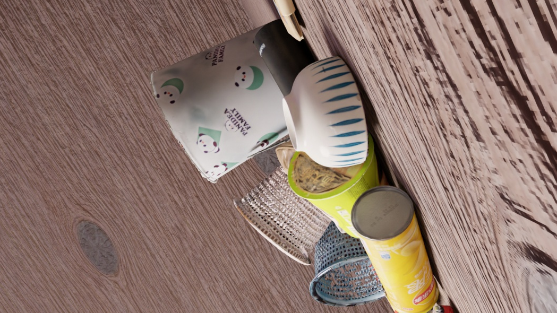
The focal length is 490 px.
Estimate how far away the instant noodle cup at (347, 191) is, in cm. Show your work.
Edge pixels: (296, 151), (359, 237)
Real size ≈ 13.3 cm
Apparent size = √((359 − 296)² + (237 − 151)²) = 107 px
Distance = focal length × real size / apparent size = 490 × 13.3 / 107 = 60.9 cm
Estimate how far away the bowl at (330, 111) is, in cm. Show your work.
Edge pixels: (330, 56), (330, 167)
Real size ≈ 11.6 cm
Apparent size = 167 − 56 = 111 px
Distance = focal length × real size / apparent size = 490 × 11.6 / 111 = 51.2 cm
